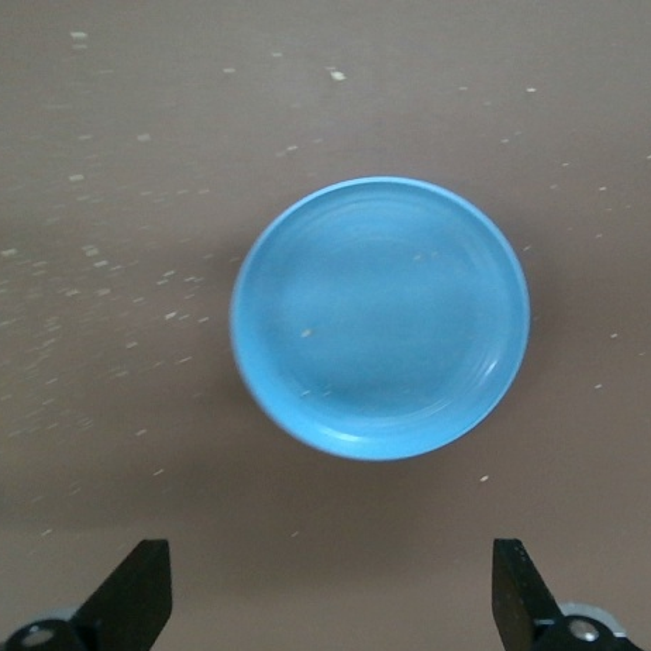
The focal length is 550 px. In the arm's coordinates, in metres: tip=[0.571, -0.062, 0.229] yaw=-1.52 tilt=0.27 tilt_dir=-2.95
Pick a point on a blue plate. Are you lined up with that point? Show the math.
Blue plate: pixel (379, 316)
Going straight down, the gripper lands at: (339, 317)
Offset right in the picture ≈ 0.028 m
Offset up in the picture ≈ 0.000 m
Picture right, in the arm's axes = (cos(yaw), sin(yaw)) = (cos(-1.52), sin(-1.52)) = (0.051, -0.999)
Picture up, in the arm's axes = (-sin(yaw), cos(yaw)) = (0.999, 0.051)
Move = offset right * picture right + offset up * picture up = 0.028 * (0.051, -0.999) + 0.000 * (0.999, 0.051) = (0.001, -0.028) m
Goal = tip + move = (0.571, -0.062) + (0.001, -0.028) = (0.572, -0.090) m
Length of the move = sqrt(0.001^2 + (-0.028)^2) = 0.028 m
Lined up (within 0.02 m)? 0.028 >= 0.02, so no
